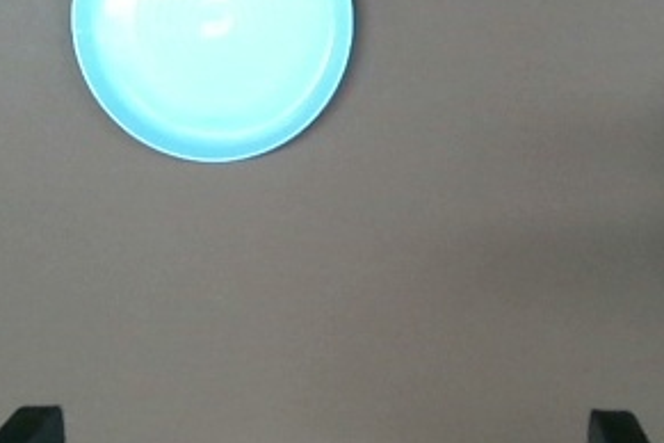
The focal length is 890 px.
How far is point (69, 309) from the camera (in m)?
0.621
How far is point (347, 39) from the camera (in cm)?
58.9
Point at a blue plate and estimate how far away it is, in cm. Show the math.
Position in the image: (215, 7)
Edge pixels: (71, 20), (352, 20)
Span in the image = 352 - 71 = 281 px
True span ≈ 18.7 cm
Depth = focal length * true span / span in the image = 890 * 18.7 / 281 = 59.2 cm
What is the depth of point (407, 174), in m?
0.611
